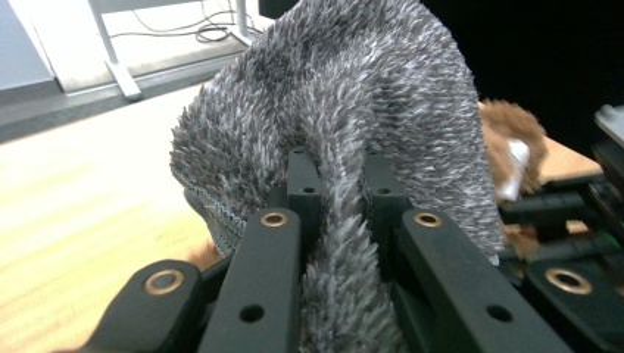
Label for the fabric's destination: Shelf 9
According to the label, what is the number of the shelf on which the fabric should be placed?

The fabric should be placed on shelf 9.

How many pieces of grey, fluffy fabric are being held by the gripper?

The gripper is holding one piece of grey, fluffy fabric.

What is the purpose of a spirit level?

A spirit level is used to check whether a surface is perfectly horizontal or vertical.

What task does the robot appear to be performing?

The robot appears to be gripping and handling a piece of grey, fluffy fabric.

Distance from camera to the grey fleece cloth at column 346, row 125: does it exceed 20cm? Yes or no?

no

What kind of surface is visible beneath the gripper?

The surface is a light, wood-toned tabletop.

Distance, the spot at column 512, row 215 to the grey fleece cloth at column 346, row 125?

18.6cm

